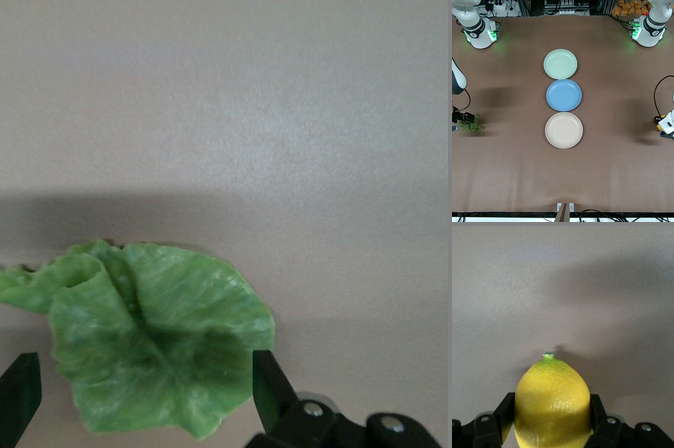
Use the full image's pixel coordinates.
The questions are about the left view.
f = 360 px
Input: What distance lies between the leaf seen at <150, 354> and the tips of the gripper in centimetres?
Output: around 2.9 cm
